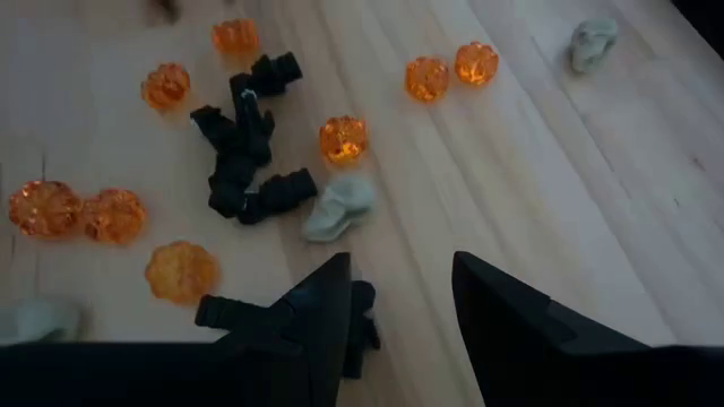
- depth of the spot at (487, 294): 8.1 cm
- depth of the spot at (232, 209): 14.6 cm
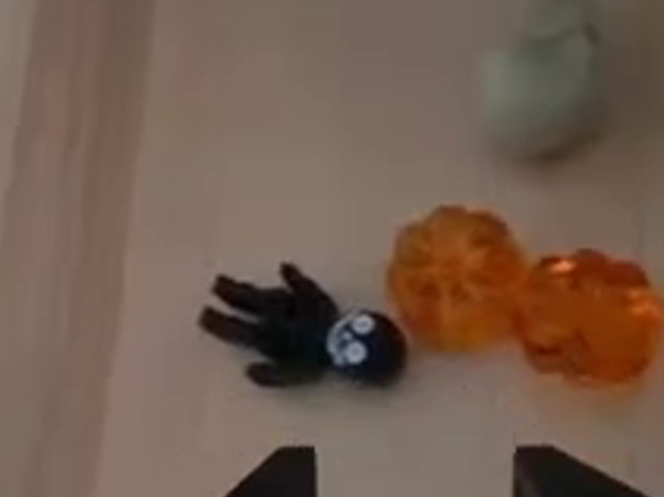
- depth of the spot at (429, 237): 17.0 cm
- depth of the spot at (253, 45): 20.3 cm
